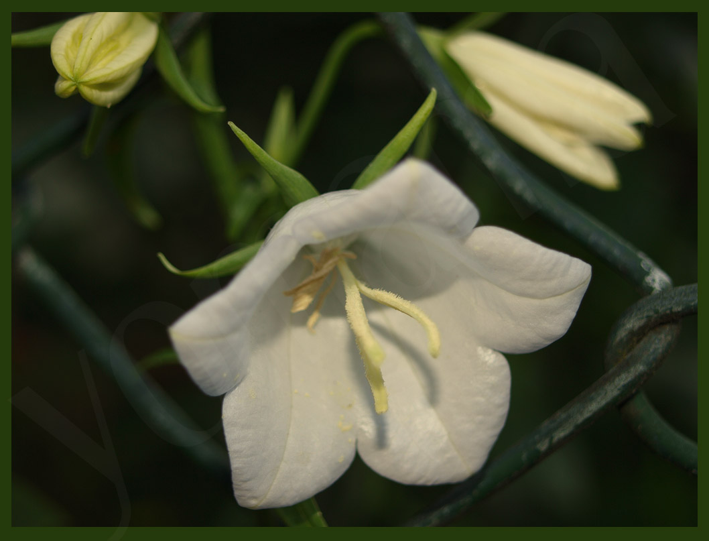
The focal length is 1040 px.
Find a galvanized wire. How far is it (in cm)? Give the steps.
Position in the image: (583, 403)
Edge pixels: (406, 525), (695, 297)
Apparent size = sqrt((695 - 406)^2 + (525 - 297)^2) = 368 px
Physical size: about 3.4 cm
Distance = focal length * physical size / apparent size = 1040 * 3.4 / 368 = 9.6 cm
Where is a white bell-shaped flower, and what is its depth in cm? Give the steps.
Position in the image: (377, 341)
Edge pixels: (224, 415), (553, 250)
Apparent size = sqrt((553 - 224)^2 + (415 - 250)^2) = 368 px
Physical size: about 3.6 cm
Distance = focal length * physical size / apparent size = 1040 * 3.6 / 368 = 10.2 cm
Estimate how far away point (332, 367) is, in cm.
10.7
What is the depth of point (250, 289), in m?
0.085
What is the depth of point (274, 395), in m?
0.100
